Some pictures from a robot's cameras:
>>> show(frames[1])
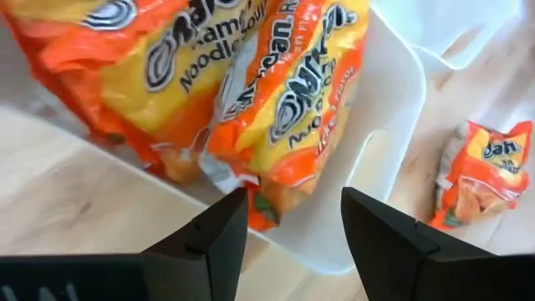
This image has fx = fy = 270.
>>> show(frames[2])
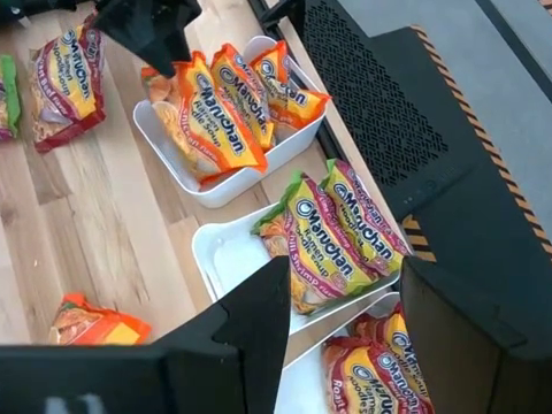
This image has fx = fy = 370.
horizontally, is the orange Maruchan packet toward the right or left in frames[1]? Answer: right
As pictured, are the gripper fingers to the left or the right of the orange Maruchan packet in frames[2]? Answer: right
